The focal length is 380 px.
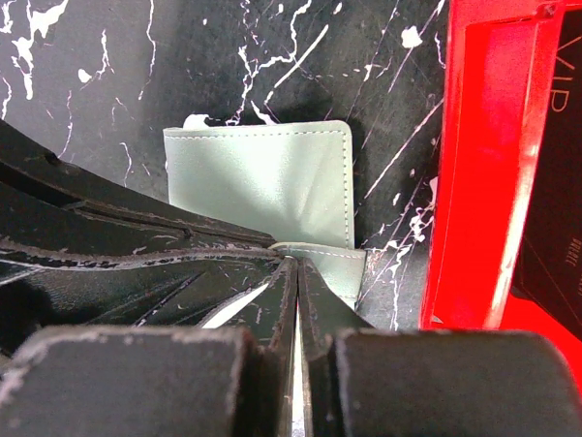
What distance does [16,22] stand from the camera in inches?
6.52

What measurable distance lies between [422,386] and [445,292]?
93 mm

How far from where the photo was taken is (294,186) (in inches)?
5.85

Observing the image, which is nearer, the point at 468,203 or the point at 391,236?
the point at 468,203

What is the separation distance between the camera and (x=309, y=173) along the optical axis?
146 mm

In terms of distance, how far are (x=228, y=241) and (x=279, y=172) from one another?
0.119 ft

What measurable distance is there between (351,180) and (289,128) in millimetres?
31

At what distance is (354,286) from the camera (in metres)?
0.159

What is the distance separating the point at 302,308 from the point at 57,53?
0.157m

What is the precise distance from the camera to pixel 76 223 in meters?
0.091

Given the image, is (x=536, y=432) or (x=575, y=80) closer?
(x=536, y=432)

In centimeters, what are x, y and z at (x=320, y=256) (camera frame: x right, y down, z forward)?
(1.2, 1.5, 15.1)

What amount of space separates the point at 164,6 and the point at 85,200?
8.8cm

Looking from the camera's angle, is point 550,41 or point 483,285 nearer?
point 550,41

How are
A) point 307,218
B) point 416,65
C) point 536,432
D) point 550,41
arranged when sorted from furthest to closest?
point 307,218, point 416,65, point 550,41, point 536,432

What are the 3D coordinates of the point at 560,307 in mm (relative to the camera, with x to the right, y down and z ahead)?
(80, 26, 109)

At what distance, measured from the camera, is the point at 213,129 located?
15.3 cm

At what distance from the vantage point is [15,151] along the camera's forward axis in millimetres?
92

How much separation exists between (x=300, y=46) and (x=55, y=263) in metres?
0.104

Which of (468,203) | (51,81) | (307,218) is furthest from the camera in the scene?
(51,81)

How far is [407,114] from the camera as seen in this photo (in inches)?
5.26

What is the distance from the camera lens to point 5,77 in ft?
0.587

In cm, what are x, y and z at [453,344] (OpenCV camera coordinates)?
(1.5, 1.1, 3.4)
